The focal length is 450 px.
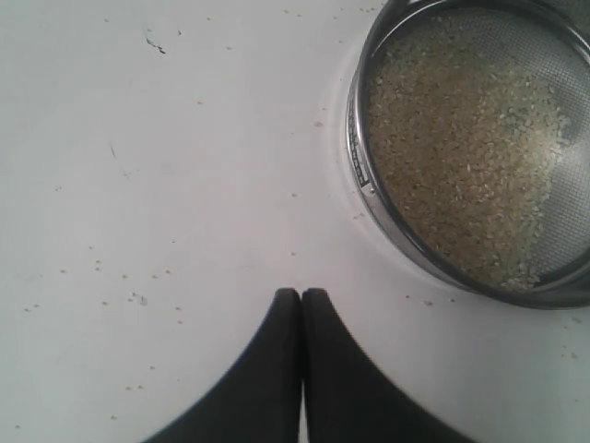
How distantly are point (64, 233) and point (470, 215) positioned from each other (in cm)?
23.0

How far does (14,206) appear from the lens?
9.65 inches

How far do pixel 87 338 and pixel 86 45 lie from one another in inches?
6.50

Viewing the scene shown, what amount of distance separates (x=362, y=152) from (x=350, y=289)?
8.1cm

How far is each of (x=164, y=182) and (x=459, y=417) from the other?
0.693 ft

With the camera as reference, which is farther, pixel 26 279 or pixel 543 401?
pixel 543 401

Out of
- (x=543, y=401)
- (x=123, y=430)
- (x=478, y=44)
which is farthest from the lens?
(x=478, y=44)

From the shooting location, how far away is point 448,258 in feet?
0.862

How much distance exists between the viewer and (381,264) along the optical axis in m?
0.267

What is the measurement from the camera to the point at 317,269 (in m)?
0.261

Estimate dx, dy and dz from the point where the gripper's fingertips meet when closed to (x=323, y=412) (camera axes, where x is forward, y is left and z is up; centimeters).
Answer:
(-5.3, -0.3, 0.1)

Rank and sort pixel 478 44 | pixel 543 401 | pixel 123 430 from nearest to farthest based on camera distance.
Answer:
pixel 123 430 → pixel 543 401 → pixel 478 44

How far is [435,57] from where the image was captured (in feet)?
0.952

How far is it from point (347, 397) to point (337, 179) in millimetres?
210

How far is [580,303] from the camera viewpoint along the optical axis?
0.758 feet

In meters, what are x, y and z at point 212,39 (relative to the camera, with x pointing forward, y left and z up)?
(0.280, 0.050, 0.099)

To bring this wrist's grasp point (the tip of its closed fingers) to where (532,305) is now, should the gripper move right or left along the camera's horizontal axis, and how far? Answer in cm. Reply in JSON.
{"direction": "right", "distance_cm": 11.8}

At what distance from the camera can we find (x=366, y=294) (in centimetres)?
26.2

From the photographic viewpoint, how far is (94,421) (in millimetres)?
229

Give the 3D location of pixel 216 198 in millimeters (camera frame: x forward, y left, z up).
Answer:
(261, 45, 1)

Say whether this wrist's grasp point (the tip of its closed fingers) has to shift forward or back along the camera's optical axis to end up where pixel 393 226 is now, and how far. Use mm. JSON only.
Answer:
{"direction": "forward", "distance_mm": 111}

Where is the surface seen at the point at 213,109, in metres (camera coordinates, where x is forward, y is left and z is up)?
(0.271, 0.048, 0.055)

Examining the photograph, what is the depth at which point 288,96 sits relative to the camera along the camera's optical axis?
0.280m

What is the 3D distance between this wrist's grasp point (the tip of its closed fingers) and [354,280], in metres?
0.148

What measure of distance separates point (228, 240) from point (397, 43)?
0.531ft

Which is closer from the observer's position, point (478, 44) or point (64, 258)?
point (64, 258)

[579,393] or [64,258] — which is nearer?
[64,258]
